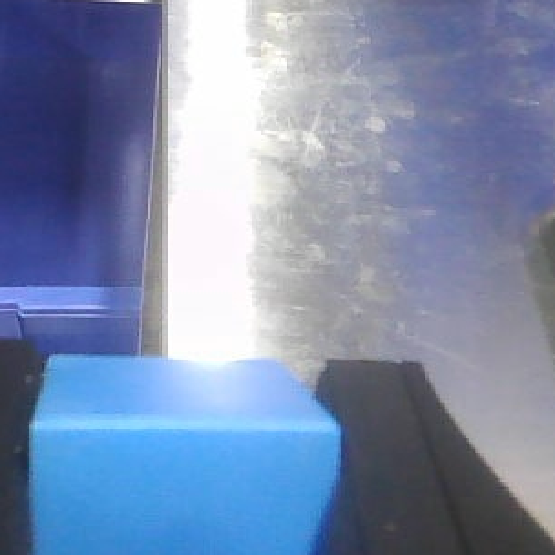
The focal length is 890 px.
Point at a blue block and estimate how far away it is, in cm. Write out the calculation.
Pixel: (183, 477)
Edges: (33, 528), (322, 532)
Size in the image = sqrt((322 - 33)^2 + (532 - 528)^2) = 289 px
Real size: about 3.0 cm
Distance = focal length * real size / size in the image = 890 * 3.0 / 289 = 9.2 cm
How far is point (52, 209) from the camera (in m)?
1.046
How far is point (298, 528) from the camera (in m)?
0.095
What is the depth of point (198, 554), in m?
0.093
